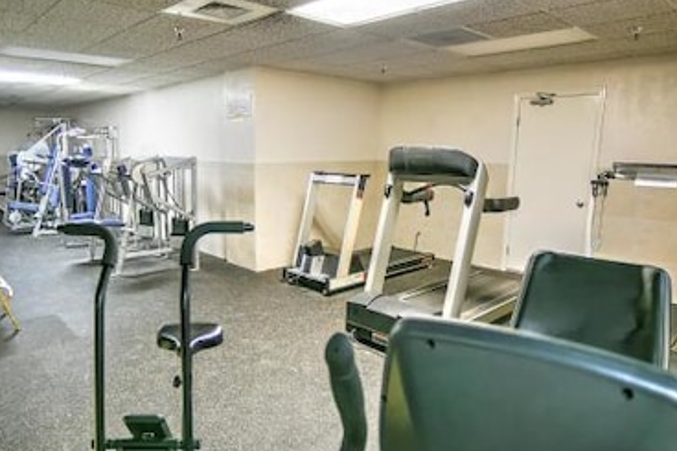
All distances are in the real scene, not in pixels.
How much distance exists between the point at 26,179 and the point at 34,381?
19.7 feet

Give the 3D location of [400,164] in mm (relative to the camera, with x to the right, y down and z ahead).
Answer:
(371, -380, 3077)

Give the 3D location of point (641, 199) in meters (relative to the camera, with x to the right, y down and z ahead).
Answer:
(2.63, -0.22, 4.46)

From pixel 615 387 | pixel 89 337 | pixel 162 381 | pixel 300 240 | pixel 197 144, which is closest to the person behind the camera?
pixel 615 387

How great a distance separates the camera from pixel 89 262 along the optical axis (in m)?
5.46

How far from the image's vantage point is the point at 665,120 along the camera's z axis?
4.33 metres

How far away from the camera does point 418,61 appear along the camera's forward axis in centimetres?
475

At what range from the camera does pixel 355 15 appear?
326 cm

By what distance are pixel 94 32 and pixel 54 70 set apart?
2.14m

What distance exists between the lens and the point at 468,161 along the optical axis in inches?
117

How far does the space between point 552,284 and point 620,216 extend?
3.43m

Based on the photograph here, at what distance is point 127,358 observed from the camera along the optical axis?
2.99 metres

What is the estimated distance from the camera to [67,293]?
14.2ft

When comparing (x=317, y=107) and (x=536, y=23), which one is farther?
(x=317, y=107)

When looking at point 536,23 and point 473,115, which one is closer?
point 536,23

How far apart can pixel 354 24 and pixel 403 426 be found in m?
3.21

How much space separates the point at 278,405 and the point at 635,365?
2228mm

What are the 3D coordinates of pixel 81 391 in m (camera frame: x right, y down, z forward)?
(-1.47, 0.94, 2.59)

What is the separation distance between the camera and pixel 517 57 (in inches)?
177

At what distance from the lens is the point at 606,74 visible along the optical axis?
4586mm

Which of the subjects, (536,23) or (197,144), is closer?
(536,23)

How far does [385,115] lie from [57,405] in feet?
16.6

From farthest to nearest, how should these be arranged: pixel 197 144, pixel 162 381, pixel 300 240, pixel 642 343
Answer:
pixel 197 144 → pixel 300 240 → pixel 162 381 → pixel 642 343
